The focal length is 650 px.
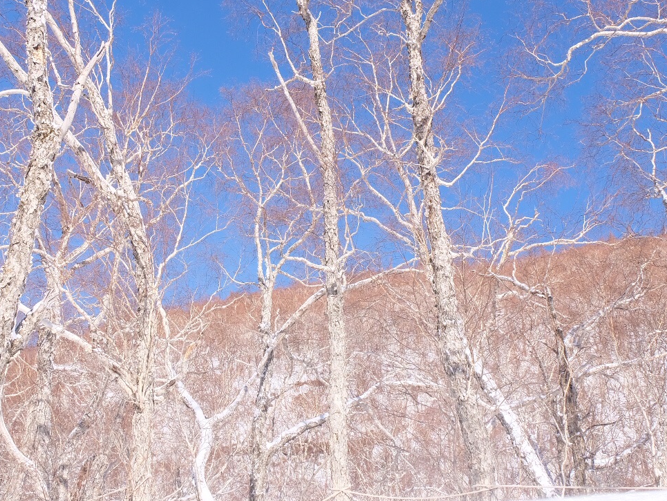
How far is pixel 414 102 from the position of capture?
838cm

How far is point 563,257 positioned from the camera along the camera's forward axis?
16312mm

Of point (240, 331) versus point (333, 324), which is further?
point (240, 331)

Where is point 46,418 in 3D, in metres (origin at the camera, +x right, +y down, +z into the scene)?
(-5.00, 2.91, 11.44)

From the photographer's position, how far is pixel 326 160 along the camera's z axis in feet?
29.6

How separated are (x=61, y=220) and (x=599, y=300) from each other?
10768 mm

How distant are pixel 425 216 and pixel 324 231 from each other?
1.81m

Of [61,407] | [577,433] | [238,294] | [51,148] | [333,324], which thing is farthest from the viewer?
[61,407]

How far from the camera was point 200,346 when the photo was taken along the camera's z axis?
16537 mm

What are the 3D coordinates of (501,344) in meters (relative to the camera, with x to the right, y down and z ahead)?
(3.94, 2.20, 15.60)

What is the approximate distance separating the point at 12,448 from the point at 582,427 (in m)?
11.2

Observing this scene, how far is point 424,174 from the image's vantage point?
8.03 m

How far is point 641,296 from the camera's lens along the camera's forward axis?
40.3ft

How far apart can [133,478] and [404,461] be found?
9.63 metres

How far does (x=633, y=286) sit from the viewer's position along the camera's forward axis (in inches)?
519

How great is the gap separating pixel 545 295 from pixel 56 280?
773cm

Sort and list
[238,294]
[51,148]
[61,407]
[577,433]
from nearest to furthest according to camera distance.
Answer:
[51,148], [577,433], [238,294], [61,407]

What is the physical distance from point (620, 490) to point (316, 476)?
546 inches

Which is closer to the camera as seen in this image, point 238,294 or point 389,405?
point 238,294

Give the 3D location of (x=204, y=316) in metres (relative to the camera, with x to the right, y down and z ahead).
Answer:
(-2.46, 1.25, 12.51)

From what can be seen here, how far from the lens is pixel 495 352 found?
14180mm

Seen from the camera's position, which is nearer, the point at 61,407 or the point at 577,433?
the point at 577,433

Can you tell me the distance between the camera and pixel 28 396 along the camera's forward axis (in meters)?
17.3
